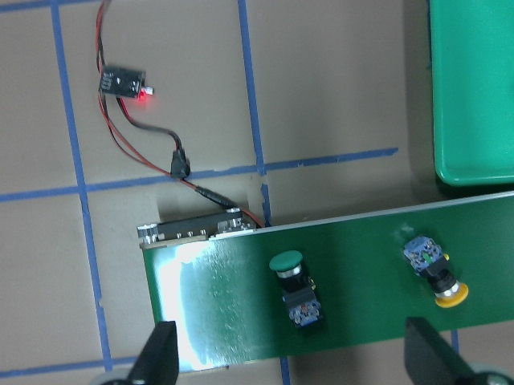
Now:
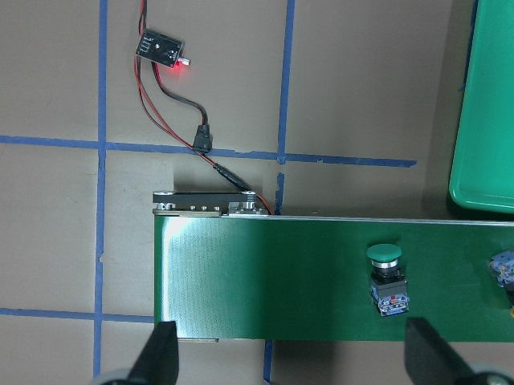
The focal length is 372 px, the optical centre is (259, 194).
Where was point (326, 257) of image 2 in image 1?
[322, 260]
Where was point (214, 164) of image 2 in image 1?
[195, 188]
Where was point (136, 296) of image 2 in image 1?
[141, 334]
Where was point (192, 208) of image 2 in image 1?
[178, 235]
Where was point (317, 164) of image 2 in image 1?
[298, 168]
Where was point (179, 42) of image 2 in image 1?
[139, 73]
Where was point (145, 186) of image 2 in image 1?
[132, 222]
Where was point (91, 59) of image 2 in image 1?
[56, 106]
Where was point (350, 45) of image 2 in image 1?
[309, 45]
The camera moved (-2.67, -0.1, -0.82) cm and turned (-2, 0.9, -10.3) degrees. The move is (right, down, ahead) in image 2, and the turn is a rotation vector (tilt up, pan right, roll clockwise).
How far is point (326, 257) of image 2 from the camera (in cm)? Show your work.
Match in image 1: (322, 260)
Lens distortion: small
With the camera's turn undone = (322, 260) rotated by (2, -0.9, 10.3) degrees = (304, 256)
Parallax in x = 304 − 326 = -22 px
Pixels from centre = 304 − 259 = 45 px
Depth = (focal length × move right − pixels from centre × move ahead) ÷ parallax = (372 × (-2.67) − 45 × (-0.82)) ÷ (-22) = (-993.24 − (-36.9)) ÷ (-22) = -956.34 ÷ (-22) = 43.5 cm
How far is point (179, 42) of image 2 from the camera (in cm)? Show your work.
Match in image 1: (139, 73)
Lens distortion: small
With the camera's turn undone = (139, 73) rotated by (2, -0.9, 10.3) degrees = (156, 37)
Parallax in x = 156 − 179 = -23 px
Pixels from centre = 156 − 259 = -103 px
Depth = (focal length × move right − pixels from centre × move ahead) ÷ parallax = (372 × (-2.67) − (-103) × (-0.82)) ÷ (-23) = (-993.24 − 84.46) ÷ (-23) = -1077.7 ÷ (-23) = 46.9 cm
